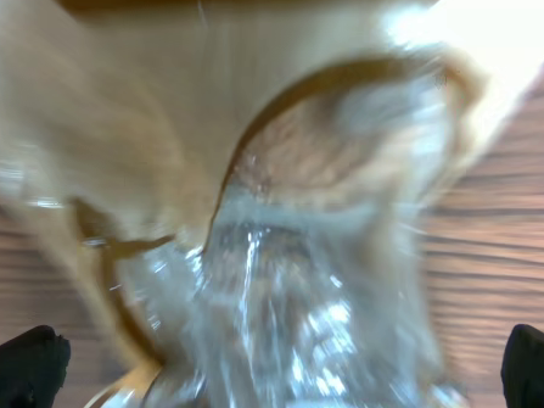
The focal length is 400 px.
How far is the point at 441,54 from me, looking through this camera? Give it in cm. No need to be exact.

7 cm

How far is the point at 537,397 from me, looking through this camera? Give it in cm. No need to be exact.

7 cm

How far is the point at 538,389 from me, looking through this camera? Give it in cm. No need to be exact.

7 cm

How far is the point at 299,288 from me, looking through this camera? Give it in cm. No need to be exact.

10 cm

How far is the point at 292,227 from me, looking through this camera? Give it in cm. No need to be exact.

9 cm

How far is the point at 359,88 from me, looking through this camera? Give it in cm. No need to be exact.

7 cm

